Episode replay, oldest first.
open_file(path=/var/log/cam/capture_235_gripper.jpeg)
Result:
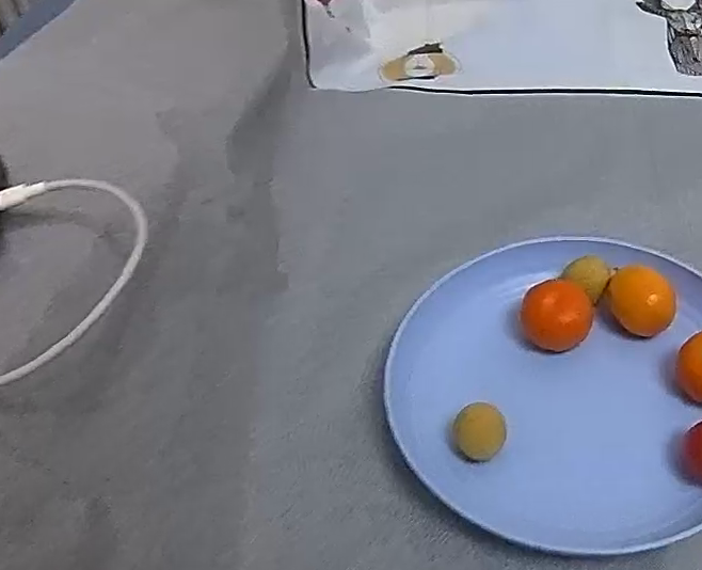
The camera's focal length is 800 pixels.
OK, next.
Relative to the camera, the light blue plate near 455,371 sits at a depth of 16 in.
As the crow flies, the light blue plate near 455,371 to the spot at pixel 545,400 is 2 in.
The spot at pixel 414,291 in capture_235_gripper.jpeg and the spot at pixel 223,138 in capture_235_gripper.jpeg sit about 6 in from each other.
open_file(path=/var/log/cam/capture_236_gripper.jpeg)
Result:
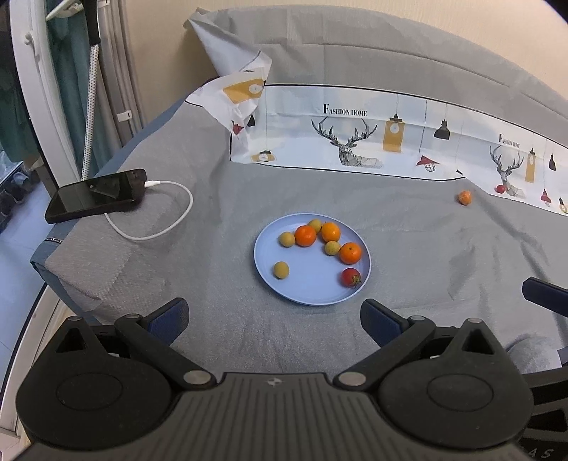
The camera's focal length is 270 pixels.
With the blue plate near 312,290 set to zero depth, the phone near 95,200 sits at -5 in.
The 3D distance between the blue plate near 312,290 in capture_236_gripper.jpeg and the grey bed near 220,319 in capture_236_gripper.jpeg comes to 6 in.
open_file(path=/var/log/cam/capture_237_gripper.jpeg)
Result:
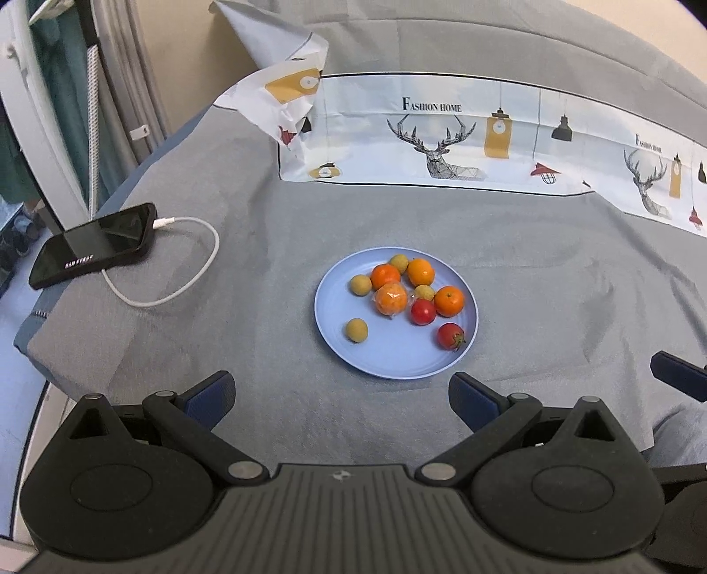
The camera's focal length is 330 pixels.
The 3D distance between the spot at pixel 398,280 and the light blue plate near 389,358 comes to 4 in.
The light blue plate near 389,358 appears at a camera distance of 14 in.
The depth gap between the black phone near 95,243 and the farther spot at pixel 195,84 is 19 in.
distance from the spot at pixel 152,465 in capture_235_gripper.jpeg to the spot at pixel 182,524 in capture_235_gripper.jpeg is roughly 1 in
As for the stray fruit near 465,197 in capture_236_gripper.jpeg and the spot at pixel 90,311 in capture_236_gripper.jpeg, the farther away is the stray fruit near 465,197 in capture_236_gripper.jpeg.
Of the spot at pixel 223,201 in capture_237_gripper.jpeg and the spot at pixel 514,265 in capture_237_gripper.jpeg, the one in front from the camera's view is the spot at pixel 223,201 in capture_237_gripper.jpeg.
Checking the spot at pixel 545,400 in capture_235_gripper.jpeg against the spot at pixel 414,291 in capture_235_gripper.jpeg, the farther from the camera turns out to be the spot at pixel 414,291 in capture_235_gripper.jpeg.
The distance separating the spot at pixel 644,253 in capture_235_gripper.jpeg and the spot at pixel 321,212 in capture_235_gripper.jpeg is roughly 8 in.
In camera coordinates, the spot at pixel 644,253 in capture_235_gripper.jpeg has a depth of 16 in.
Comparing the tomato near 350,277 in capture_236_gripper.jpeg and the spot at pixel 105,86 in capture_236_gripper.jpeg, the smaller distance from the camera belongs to the tomato near 350,277 in capture_236_gripper.jpeg.
